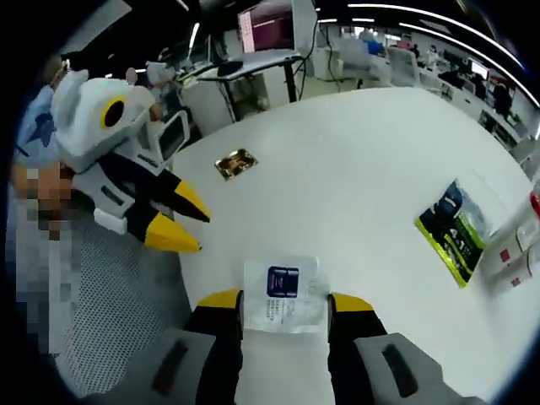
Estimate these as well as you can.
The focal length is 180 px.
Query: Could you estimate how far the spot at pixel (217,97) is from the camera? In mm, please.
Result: Roughly 1304 mm
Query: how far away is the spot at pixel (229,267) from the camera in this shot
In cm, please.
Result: Roughly 18.7 cm
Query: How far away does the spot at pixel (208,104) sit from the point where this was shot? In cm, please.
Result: Roughly 131.7 cm
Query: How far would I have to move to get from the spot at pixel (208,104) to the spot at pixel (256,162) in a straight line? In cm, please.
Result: Roughly 150.2 cm
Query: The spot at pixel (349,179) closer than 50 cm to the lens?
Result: Yes
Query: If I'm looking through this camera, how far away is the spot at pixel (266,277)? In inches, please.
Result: Roughly 4.6 in
